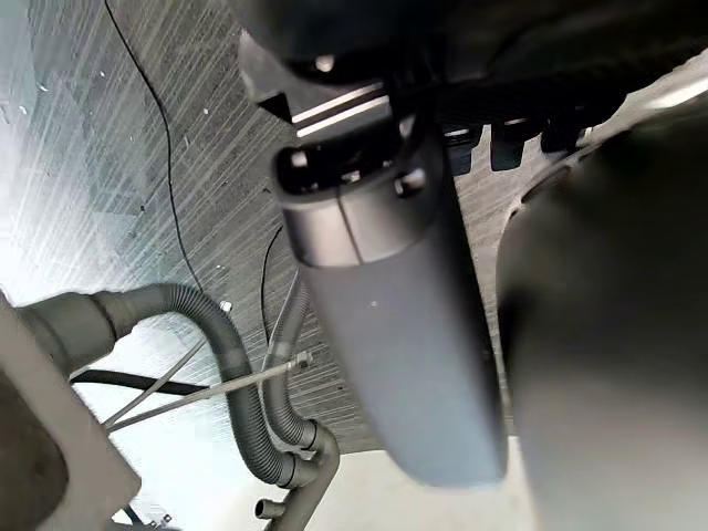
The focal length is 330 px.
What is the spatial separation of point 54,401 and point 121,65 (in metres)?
0.941

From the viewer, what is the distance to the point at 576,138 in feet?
0.382

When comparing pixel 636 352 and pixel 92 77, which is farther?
pixel 92 77

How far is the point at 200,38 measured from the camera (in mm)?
680

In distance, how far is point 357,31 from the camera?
0.039 metres

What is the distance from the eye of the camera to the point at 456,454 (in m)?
0.065

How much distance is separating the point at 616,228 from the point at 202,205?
926mm

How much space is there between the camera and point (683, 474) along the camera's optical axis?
0.128ft

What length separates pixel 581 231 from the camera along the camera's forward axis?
0.236 ft

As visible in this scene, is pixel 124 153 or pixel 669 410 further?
pixel 124 153

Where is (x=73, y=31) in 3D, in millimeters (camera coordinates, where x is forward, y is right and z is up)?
(829, -745, 617)

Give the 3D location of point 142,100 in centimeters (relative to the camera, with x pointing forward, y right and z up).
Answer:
(82.2, -54.8, 42.5)

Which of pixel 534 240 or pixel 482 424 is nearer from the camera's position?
pixel 482 424

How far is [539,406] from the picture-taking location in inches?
2.25

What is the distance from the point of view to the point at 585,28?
0.148 feet

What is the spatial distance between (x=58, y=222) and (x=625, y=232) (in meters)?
1.656

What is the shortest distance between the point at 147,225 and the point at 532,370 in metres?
1.159

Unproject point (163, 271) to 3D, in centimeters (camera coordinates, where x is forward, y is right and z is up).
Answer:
(104.4, -62.6, -0.4)

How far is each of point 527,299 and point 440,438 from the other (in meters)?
0.033

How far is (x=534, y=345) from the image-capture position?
6.2cm

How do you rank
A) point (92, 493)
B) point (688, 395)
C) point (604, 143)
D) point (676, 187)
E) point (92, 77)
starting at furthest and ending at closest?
point (92, 77) → point (92, 493) → point (604, 143) → point (676, 187) → point (688, 395)

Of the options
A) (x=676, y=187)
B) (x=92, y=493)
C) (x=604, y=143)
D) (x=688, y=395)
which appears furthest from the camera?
(x=92, y=493)
